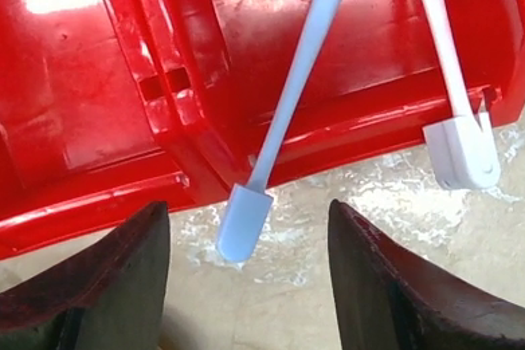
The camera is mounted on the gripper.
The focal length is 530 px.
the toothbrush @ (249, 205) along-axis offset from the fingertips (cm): 2.3
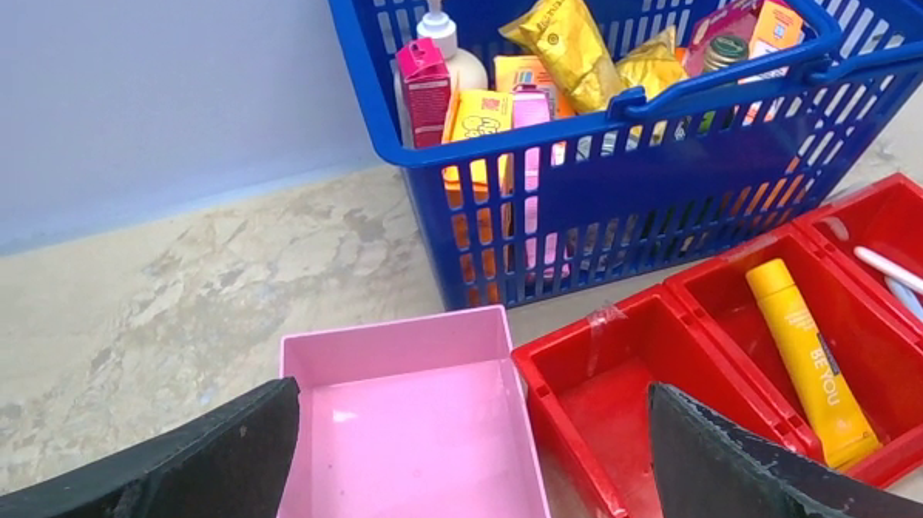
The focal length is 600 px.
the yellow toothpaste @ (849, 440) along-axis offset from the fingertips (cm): 12.3
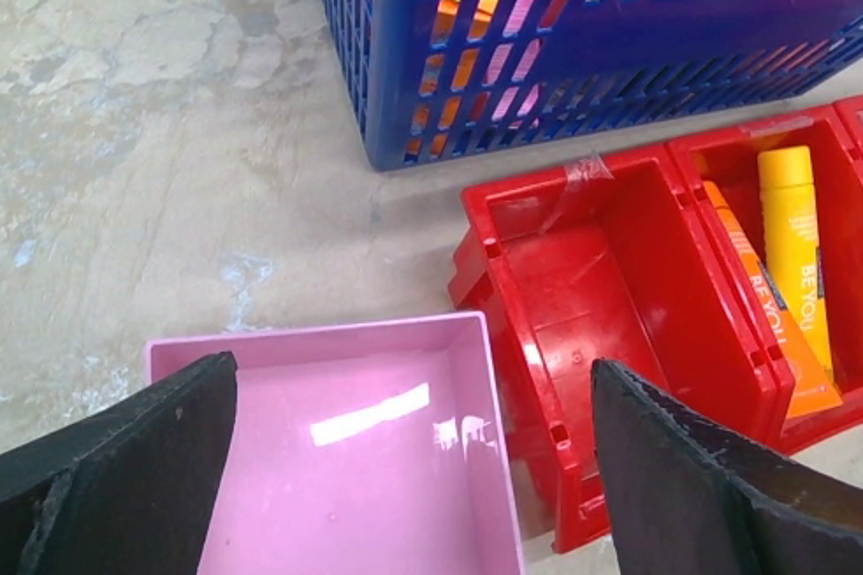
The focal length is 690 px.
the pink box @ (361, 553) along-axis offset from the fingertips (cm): 3.7
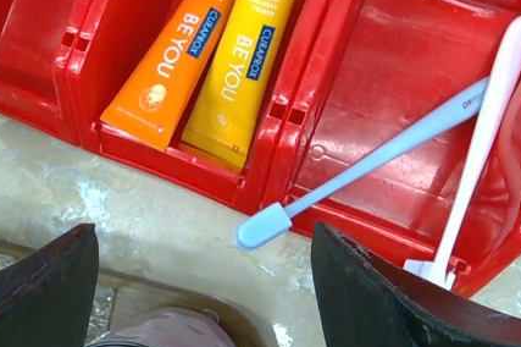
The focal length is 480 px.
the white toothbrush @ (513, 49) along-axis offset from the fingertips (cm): 14.3
